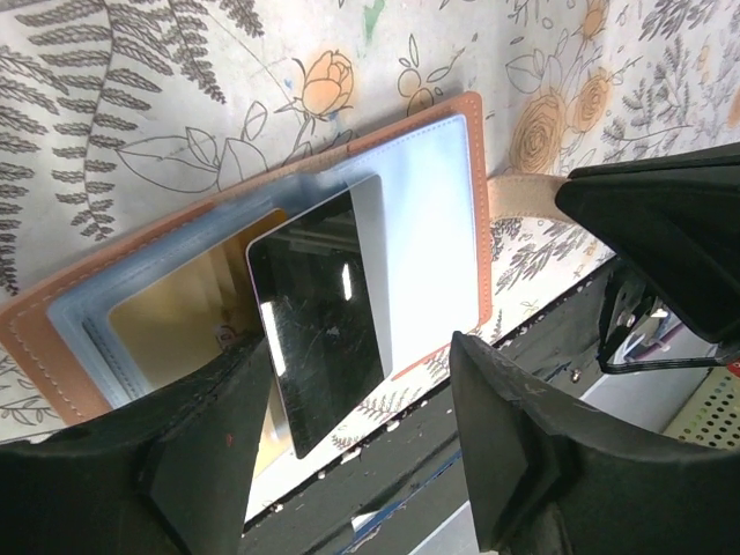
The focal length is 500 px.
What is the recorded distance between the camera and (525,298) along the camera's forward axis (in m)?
0.275

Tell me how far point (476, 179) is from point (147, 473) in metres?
0.156

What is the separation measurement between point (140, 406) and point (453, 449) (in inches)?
9.22

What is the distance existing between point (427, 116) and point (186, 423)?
128 mm

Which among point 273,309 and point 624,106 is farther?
point 624,106

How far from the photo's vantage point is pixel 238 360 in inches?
4.51

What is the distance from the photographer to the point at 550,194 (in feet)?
0.668

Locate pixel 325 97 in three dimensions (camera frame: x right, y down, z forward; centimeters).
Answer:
(-1.3, -5.2, 14.5)

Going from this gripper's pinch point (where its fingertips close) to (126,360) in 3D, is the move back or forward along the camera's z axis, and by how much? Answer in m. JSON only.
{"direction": "back", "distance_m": 0.026}

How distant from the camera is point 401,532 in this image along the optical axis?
0.940 feet

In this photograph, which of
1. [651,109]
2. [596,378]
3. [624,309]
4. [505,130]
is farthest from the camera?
[596,378]

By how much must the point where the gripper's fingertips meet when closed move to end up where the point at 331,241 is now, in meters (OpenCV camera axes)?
(-0.009, -0.031, 0.001)

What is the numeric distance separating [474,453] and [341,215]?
0.076 metres

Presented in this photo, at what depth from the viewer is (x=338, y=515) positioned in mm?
239

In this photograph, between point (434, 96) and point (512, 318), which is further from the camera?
point (512, 318)

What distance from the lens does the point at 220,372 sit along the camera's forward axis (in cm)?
10.6

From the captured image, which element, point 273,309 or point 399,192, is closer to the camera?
point 273,309

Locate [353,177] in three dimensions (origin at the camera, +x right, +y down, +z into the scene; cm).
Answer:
(-0.5, -3.0, 15.1)

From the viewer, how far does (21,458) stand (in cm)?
4.2

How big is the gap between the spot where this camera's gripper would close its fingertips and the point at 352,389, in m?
0.037

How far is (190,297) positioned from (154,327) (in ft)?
0.037

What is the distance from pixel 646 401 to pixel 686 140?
0.339 metres

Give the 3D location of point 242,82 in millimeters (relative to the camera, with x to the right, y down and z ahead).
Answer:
(-33, -50, 128)

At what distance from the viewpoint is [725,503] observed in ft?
0.133

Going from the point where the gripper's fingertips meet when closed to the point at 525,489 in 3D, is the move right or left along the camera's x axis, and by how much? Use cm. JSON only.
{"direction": "right", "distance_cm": 2.8}

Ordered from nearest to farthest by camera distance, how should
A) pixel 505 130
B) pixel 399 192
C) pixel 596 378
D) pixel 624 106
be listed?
1. pixel 399 192
2. pixel 505 130
3. pixel 624 106
4. pixel 596 378

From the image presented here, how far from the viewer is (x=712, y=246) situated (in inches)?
6.73
